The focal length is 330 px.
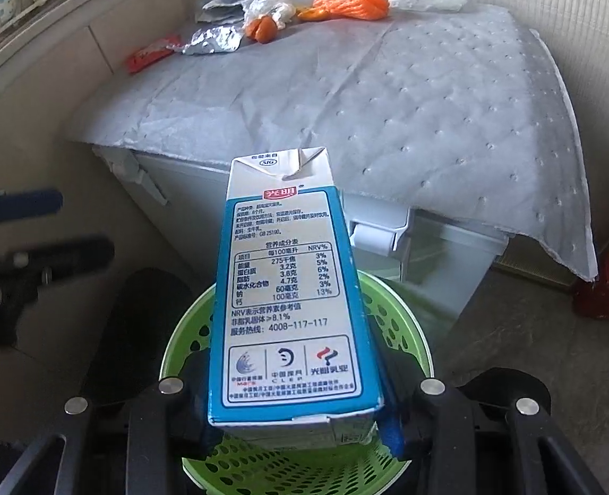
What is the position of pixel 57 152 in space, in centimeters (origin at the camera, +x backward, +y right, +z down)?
(-36.6, -36.3, -13.8)

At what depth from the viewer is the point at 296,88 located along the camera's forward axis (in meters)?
0.239

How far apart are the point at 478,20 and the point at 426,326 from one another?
0.392 meters

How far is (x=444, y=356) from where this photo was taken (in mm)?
780

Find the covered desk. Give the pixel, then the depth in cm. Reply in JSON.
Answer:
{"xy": [408, 105], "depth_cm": 20.7}

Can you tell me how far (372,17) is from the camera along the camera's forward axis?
298mm

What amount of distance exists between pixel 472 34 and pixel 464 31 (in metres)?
0.011

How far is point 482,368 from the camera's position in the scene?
0.732 meters

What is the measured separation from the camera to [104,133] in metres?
0.291

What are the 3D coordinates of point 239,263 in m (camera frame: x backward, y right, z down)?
(-0.095, -0.019, 0.005)

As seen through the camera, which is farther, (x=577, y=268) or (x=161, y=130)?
(x=161, y=130)

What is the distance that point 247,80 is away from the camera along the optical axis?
0.860 feet

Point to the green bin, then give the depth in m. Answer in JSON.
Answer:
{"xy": [301, 472], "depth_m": 0.380}

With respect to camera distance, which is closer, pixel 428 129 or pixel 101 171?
pixel 428 129

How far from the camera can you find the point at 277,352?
75 millimetres

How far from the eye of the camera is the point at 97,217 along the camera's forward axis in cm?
46.3

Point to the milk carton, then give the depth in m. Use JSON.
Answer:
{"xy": [288, 308], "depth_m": 0.083}

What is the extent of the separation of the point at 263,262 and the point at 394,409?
5.4 centimetres

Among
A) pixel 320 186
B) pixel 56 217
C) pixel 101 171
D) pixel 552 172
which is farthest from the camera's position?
pixel 101 171

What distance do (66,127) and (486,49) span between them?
519mm
